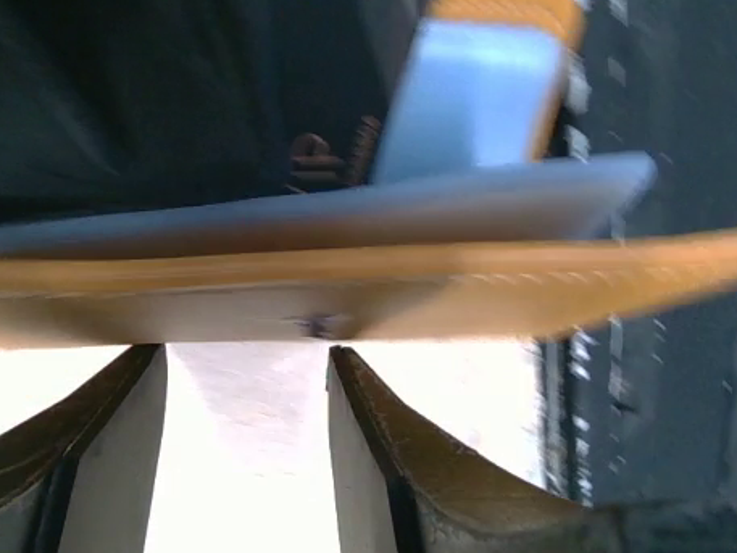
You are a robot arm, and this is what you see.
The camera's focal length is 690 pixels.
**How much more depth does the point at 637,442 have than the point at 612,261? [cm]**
The range offset of the point at 637,442 beyond the point at 612,261 is 11.3 cm.

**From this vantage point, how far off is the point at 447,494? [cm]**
The point at 447,494 sits 7.5 cm from the camera.

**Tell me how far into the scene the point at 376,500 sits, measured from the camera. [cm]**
Relative to the camera, the point at 376,500 sits at a depth of 7.9 cm.

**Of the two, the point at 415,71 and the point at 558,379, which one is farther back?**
Of the pair the point at 415,71 and the point at 558,379, the one farther out is the point at 558,379.

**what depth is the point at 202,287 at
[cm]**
Seen from the camera, the point at 202,287 lies at a depth of 8.8 cm.

